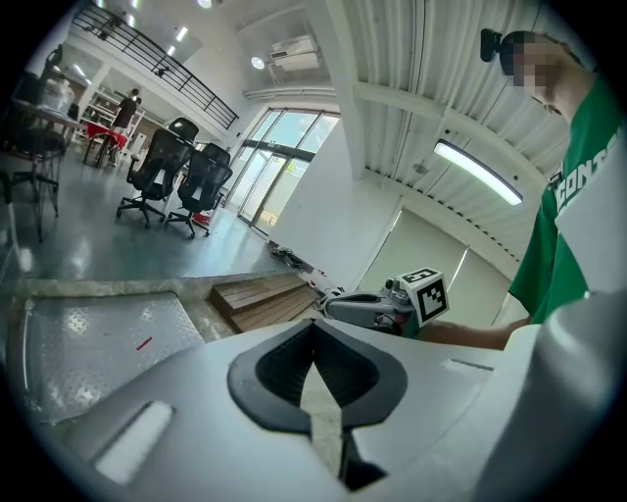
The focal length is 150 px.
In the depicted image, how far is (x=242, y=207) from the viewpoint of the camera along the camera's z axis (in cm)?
445.5

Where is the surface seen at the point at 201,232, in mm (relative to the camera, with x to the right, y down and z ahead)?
(-1639, -245, 1892)

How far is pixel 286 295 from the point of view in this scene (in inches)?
83.40

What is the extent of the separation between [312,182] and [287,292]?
256.2cm

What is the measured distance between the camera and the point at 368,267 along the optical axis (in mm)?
2864

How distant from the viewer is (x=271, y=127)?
4.35 metres

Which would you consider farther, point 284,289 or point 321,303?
point 321,303

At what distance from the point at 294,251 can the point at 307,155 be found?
272.4 cm

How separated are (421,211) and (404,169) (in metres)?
0.96

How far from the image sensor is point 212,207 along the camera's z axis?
167.8 cm

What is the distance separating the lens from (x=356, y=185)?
9.873 feet

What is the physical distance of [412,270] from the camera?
2.68 metres

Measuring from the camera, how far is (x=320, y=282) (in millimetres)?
2985

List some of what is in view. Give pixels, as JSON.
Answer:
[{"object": "cart deck", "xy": [89, 338]}]

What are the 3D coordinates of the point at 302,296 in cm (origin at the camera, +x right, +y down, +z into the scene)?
(-16.5, 77.7, 237.0)

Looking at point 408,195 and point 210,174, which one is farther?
point 408,195

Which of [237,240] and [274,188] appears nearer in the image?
[237,240]

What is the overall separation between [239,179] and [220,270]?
4416 mm
